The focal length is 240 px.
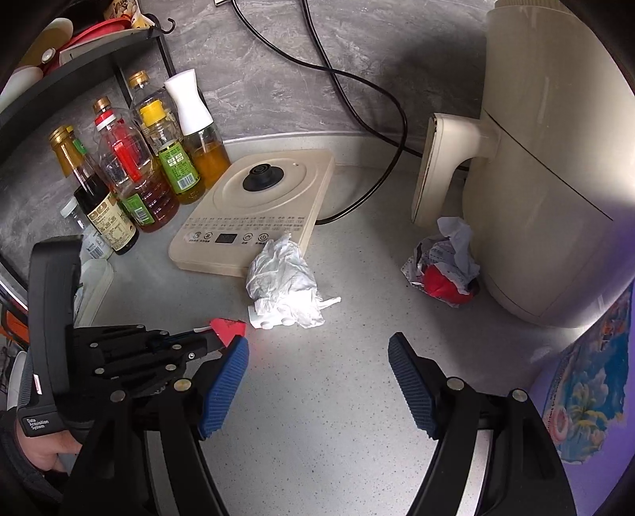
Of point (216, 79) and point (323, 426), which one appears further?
point (216, 79)

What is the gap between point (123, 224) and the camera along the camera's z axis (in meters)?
0.30

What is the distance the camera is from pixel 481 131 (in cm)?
12.7

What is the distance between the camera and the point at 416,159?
0.29 m

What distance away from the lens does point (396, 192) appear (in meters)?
0.29

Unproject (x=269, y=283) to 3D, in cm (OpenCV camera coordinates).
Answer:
(-3.5, 0.8, 17.6)

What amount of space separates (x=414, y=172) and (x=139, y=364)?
369mm

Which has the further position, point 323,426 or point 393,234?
point 393,234

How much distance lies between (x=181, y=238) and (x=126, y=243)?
0.525 feet

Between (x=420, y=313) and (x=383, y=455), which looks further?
(x=420, y=313)

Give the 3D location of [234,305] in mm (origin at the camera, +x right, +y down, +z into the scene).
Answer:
(-80, 32, 225)

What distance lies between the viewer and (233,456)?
14.1 cm

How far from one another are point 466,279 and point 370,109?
0.25m

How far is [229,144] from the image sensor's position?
36.5cm

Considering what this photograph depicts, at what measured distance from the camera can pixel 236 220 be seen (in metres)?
0.26

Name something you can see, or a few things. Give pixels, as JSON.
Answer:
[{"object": "purple bucket", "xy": [595, 389]}]

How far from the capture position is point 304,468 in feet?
0.43

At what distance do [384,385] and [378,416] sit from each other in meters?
0.03
